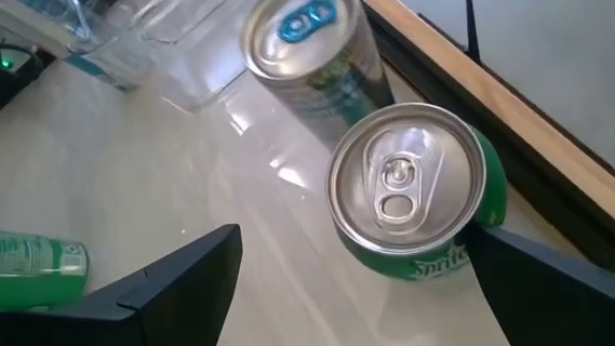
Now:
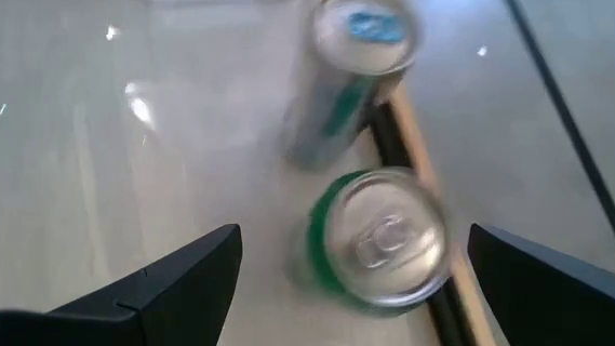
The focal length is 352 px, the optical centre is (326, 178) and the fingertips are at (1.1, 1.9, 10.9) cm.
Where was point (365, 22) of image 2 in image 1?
[292, 23]
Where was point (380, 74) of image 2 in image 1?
[341, 49]
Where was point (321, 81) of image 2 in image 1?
[292, 103]
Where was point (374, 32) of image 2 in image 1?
[309, 23]
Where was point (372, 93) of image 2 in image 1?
[352, 63]
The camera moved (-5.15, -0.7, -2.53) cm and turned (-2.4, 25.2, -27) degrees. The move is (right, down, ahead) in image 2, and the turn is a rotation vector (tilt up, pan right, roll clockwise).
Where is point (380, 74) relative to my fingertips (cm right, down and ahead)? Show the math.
In image 1: (341, 49)
Lens distortion: small
Without the rotation = (341, 49) rotated by (2.4, -25.2, 27) degrees = (251, 11)
Shift in x = 251 - 380 = -129 px
Pixels from centre = 251 - 326 = -75 px
Depth = (focal length × move right - pixels from centre × move ahead) / shift = (352 × (-5.15) - (-75) × (-2.53)) / (-129) = (-1812.8 - 189.75) / (-129) = -2002.55 / (-129) = 15.5 cm
Right of the camera = (x - centre x) × depth / focal length = (380 - 326) × 15.5 / 352 = 2.4 cm
Down from the camera = (y - centre y) × depth / focal length = (74 - 178) × 15.5 / 352 = -4.6 cm
From the fingertips = (right, down, depth) - fingertips = (2.4, -4.6, 15.5) - (1.1, 1.9, 10.9) = (1.3, -6.5, 4.6) cm
Between the fingers? no
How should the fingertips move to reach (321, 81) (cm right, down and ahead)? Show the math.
In image 1: (292, 103)
Lens distortion: small
Without the rotation = (292, 103) rotated by (2.4, -25.2, 27) degrees = (173, 29)
Shift in x = 173 - 321 = -148 px
Pixels from centre = 173 - 326 = -153 px
Depth = (focal length × move right - pixels from centre × move ahead) / shift = (352 × (-5.15) - (-153) × (-2.53)) / (-148) = (-1812.8 - 387.09) / (-148) = -2199.89 / (-148) = 14.9 cm
Right of the camera = (x - centre x) × depth / focal length = (321 - 326) × 14.9 / 352 = -0.2 cm
Down from the camera = (y - centre y) × depth / focal length = (81 - 178) × 14.9 / 352 = -4.1 cm
From the fingertips = (right, down, depth) - fingertips = (-0.2, -4.1, 14.9) - (1.1, 1.9, 10.9) = (-1.3, -6.0, 4.0) cm
Between the fingers? no
